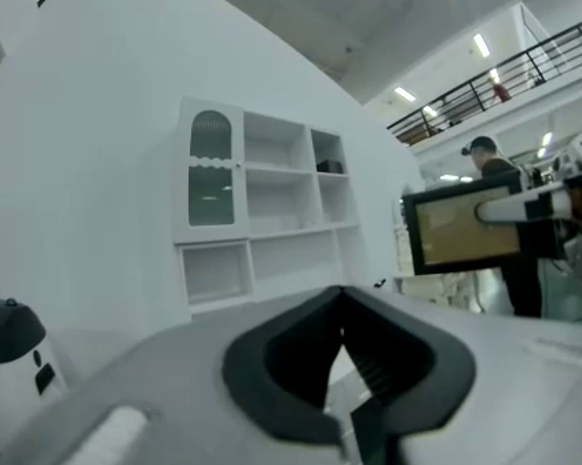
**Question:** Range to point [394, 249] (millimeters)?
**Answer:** Around 1893 mm.

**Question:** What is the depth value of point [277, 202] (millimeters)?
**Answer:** Around 1380 mm.

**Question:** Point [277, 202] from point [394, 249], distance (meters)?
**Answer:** Around 1.26 m.

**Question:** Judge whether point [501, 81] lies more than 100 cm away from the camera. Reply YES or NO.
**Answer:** YES.

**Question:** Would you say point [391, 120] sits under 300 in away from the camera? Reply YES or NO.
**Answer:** YES.

